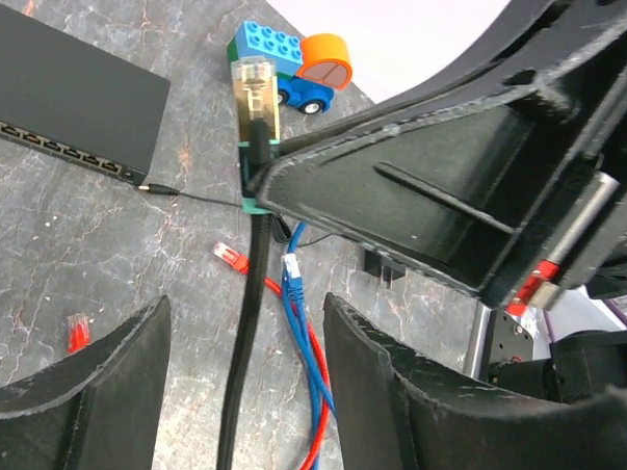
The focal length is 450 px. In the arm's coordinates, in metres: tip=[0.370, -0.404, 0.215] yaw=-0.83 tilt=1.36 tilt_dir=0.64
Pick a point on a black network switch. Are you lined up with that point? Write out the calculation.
Black network switch: at (21, 82)
Going straight down, the gripper lands at: (121, 391)
Error right in the image ≈ -0.108 m
Error up in the image ≈ 0.205 m
Image right, in the arm's axes = (cos(yaw), sin(yaw)) = (cos(-0.83), sin(-0.83)) = (0.675, -0.738)
Image up, in the arm's axes = (-sin(yaw), cos(yaw)) = (0.738, 0.675)
Move = error right · image right + error up · image up = -0.108 · (0.675, -0.738) + 0.205 · (0.738, 0.675) = (0.078, 0.218) m
Goal = tip + move = (0.370, -0.404) + (0.078, 0.218) = (0.448, -0.186) m
Length of the move = √(0.078² + 0.218²) = 0.232 m
Lined up (within 0.02 m)? 0.232 ≥ 0.02, so no
